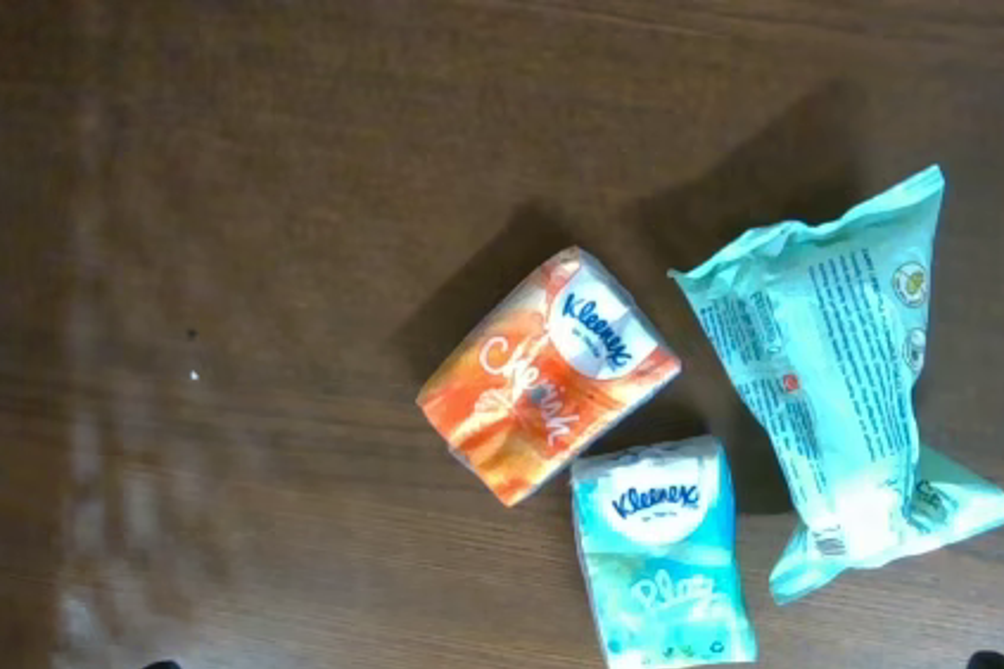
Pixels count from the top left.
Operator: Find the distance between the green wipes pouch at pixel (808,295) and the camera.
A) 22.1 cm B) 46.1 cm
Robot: A
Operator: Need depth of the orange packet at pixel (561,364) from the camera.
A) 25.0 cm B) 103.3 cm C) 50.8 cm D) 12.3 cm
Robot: A
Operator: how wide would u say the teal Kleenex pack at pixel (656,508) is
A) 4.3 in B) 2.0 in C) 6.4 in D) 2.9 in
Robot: B
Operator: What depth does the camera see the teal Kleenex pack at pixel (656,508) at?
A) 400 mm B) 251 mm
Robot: B
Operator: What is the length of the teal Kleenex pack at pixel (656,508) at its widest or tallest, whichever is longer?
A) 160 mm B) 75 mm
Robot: B
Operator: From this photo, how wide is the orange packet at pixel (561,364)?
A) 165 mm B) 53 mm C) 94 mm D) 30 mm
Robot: B
